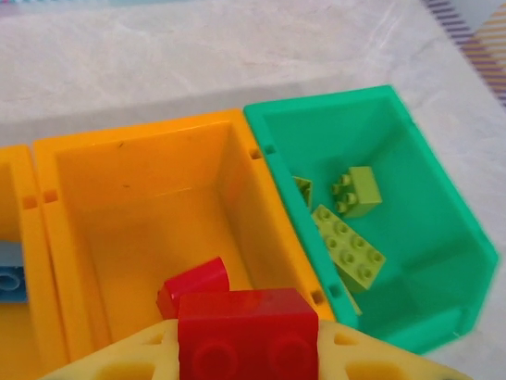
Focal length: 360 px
Judging by the photo, is the green bin seen at 326,131 more to the left or more to the right than the held red brick seen at 247,339? -> right
Is the held red brick seen at 247,339 farther from or closer to the camera than the green bin seen at 326,131? State which. -> closer
On the screen, which way vertically is the held red brick seen at 247,339 from the green bin seen at 326,131? Up or down? -> down
